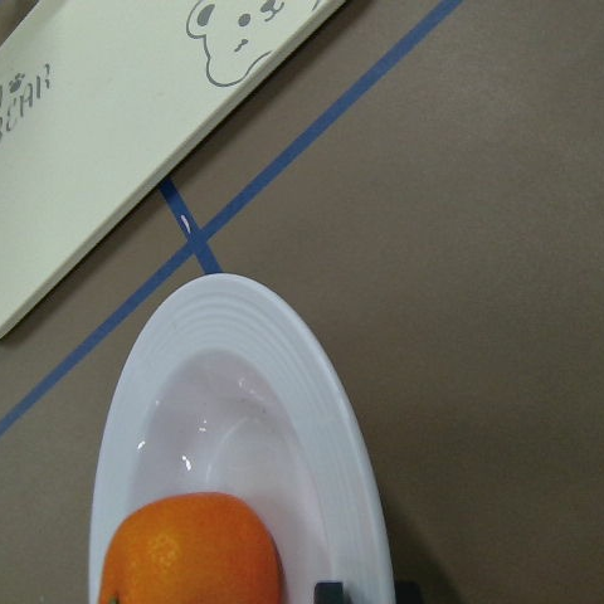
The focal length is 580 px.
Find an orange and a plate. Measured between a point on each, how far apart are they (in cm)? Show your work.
Orange: at (198, 548), depth ≈ 19.9 cm
Plate: at (232, 403), depth ≈ 23.0 cm
Gap in the image plane ≈ 4.5 cm
Depth gap = 23.0 − 19.9 = 3.1 cm
Straight-line distance = √(gap in the image plane² + depth gap²) = √(4.5² + 3.1²) = 5.5 cm
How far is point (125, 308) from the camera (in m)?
0.350
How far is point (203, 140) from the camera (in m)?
0.360
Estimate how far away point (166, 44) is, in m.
0.404
